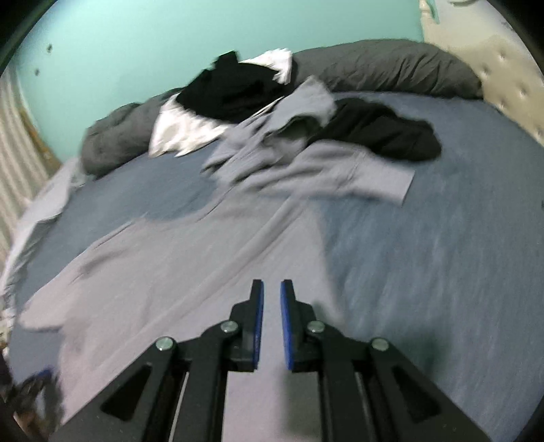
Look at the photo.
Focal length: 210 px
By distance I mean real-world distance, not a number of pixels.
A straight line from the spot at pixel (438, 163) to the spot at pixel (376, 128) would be 12.5 centimetres long.
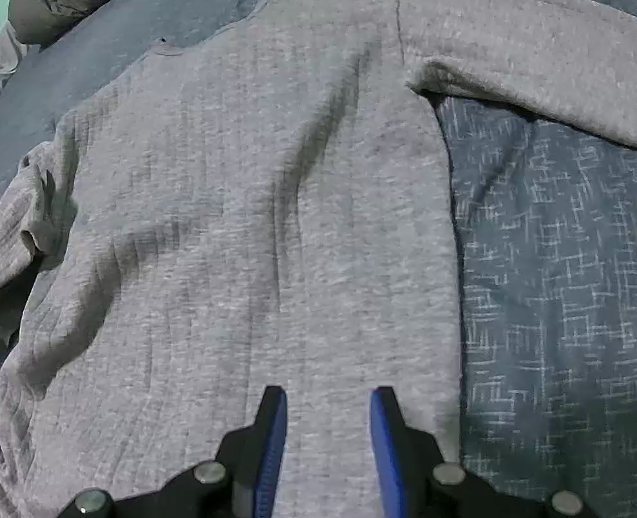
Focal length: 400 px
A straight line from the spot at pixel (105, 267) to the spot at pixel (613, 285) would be 35.3 centimetres long.
